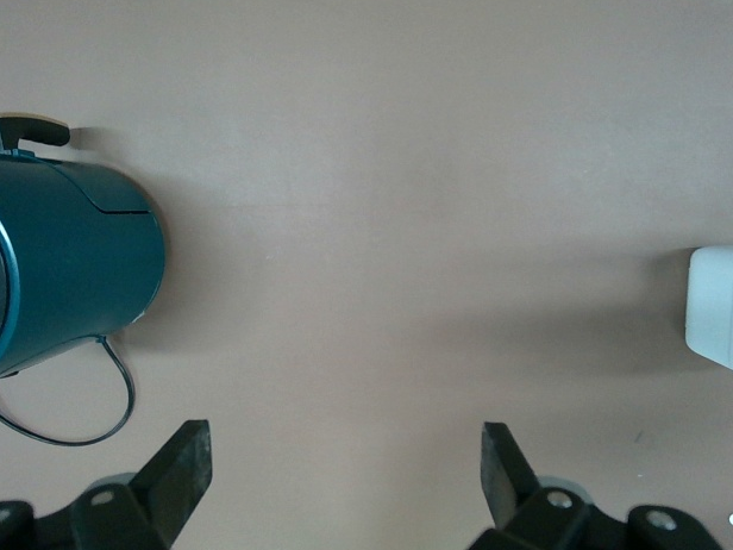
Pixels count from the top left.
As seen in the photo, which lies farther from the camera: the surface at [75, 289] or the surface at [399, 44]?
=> The surface at [399, 44]
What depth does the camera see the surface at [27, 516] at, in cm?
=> Approx. 10.1 centimetres
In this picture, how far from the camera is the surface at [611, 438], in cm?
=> Approx. 63.1 centimetres
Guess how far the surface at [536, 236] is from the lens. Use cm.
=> Approx. 60.3 centimetres
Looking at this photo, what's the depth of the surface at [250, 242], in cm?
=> Approx. 62.2 centimetres
